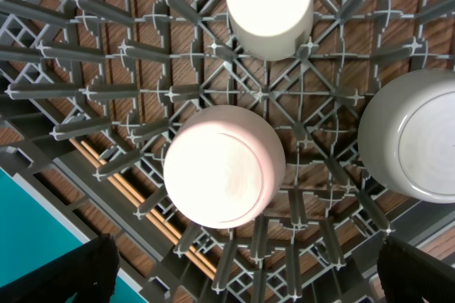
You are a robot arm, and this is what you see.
Operator: How far is the white bowl at [224, 167] beyond where the jaws currently end, along the gripper axis (inches)?
Robot: Still 5.2 inches.
Operator: Left or right of the claw is the white bowl at [224, 167]?
Robot: Looks like left.
Operator: how far ahead along the gripper direction is the small white cup at [439, 129]
Measure in inches.
Robot: Close to 4.8 inches.
Operator: The small white cup at [439, 129] — left of the gripper or not? Answer yes or no.
Robot: no
